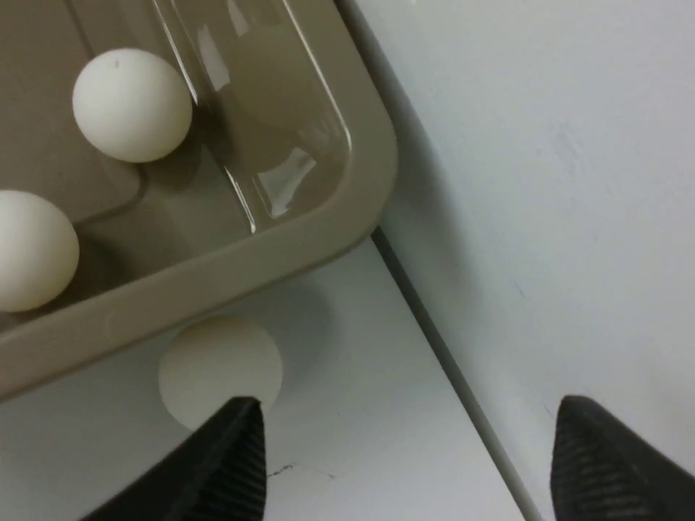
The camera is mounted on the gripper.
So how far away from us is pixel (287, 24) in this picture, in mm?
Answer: approximately 183 mm
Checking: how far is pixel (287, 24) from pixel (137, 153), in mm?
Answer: approximately 83 mm
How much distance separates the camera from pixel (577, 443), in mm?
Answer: approximately 110 mm
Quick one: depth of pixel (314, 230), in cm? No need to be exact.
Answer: approximately 17 cm
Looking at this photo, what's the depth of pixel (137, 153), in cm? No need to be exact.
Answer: approximately 24 cm
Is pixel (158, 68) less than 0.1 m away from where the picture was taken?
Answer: no
